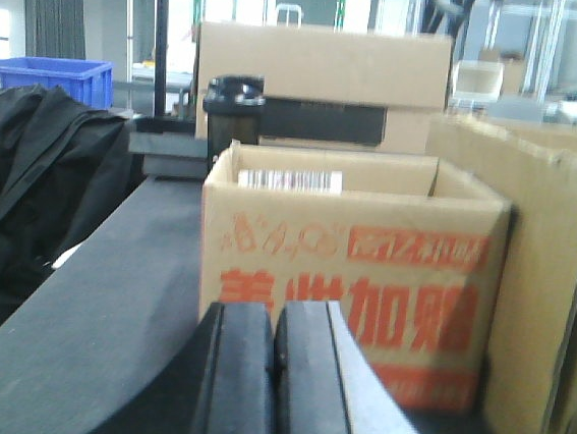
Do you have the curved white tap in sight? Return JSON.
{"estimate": false}
Locate a red-lettered carton and estimate the distance from the camera (inches). Return JSON.
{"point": [359, 274], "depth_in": 13}
Please tell me the depth of the spot at pixel (530, 370) as seen from the camera. Give it in inches. Roughly is fine. Return JSON.
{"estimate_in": 12}
